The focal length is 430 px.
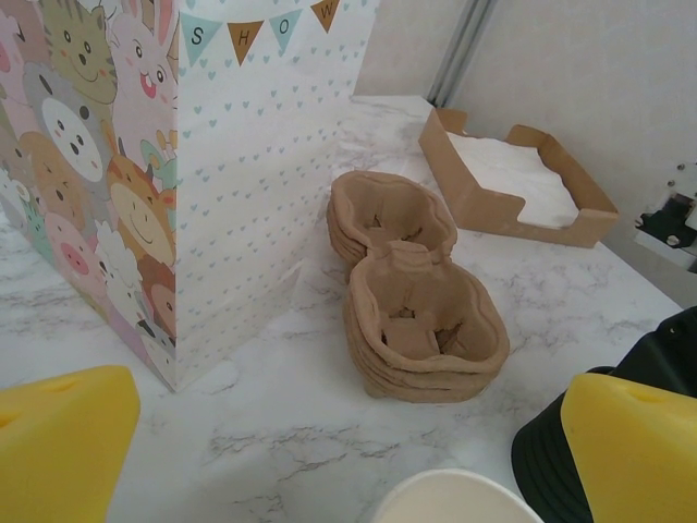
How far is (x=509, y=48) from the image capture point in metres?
0.711

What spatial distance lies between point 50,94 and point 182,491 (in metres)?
0.219

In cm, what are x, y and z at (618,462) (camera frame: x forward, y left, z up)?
(7.7, -4.9, -3.7)

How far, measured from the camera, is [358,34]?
0.204m

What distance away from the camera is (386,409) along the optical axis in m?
0.311

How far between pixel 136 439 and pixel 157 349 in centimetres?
5.3

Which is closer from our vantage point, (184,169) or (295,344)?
(184,169)

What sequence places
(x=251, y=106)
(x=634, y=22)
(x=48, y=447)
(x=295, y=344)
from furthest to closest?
(x=634, y=22) > (x=295, y=344) > (x=251, y=106) > (x=48, y=447)

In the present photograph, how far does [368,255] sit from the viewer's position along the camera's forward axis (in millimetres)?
318

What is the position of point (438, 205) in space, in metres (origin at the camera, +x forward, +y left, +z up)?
(0.389, -0.083, 0.049)

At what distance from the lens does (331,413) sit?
297 millimetres

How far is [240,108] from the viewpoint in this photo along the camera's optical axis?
0.171 metres

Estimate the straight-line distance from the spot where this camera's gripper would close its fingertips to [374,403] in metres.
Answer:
0.229

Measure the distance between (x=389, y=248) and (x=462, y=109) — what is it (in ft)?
1.928

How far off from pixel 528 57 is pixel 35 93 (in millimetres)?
700

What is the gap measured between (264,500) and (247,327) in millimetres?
110

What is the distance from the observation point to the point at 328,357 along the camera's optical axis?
0.329m

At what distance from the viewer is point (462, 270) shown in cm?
32.9

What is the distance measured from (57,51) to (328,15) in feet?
0.384

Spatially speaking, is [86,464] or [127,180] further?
[127,180]

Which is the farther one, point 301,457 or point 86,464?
point 301,457

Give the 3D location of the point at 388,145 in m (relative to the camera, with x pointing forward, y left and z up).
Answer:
(0.610, -0.059, 0.163)

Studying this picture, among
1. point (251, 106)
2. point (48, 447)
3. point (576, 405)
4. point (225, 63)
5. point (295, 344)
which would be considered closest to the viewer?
point (48, 447)

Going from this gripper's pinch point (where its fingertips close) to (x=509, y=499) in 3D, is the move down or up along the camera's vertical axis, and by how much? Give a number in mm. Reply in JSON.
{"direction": "down", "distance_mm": 69}

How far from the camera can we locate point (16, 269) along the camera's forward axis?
12.11 inches

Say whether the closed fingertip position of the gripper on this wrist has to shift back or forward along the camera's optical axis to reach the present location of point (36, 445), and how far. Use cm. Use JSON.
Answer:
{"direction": "back", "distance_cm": 2.9}

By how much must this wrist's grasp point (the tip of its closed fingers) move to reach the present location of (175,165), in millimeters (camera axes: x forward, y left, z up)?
(66, 66, 66)
